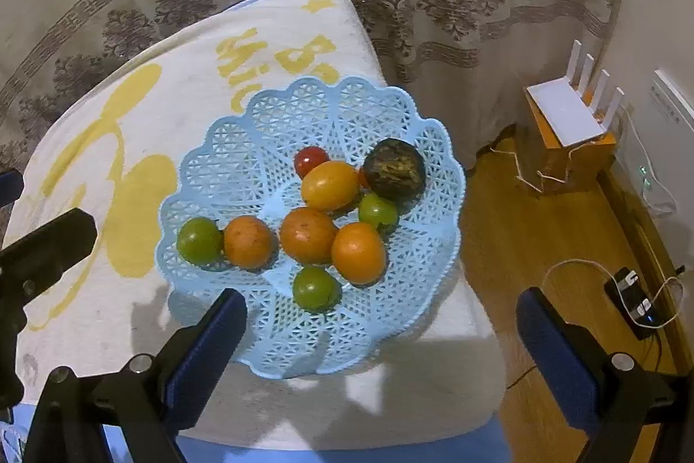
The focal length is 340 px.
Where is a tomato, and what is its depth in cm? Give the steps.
Pixel: (310, 156)
Opposite edges: (295, 169), (322, 149)
Size in pixels = sqrt((322 - 295)^2 + (169 - 149)^2) = 34 px
Actual size ≈ 2.6 cm
Distance from the camera = focal length * actual size / size in pixels = 340 * 2.6 / 34 = 26.0 cm
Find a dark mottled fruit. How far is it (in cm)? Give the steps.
Pixel: (392, 166)
Opposite edges: (383, 140), (406, 199)
Size in pixels = sqrt((406 - 383)^2 + (199 - 140)^2) = 63 px
Actual size ≈ 4.0 cm
Distance from the camera = focal length * actual size / size in pixels = 340 * 4.0 / 63 = 21.6 cm
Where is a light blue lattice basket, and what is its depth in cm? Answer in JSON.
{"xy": [240, 171], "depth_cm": 26.4}
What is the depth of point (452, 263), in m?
0.166
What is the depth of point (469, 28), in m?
0.585
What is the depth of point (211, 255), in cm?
21.2
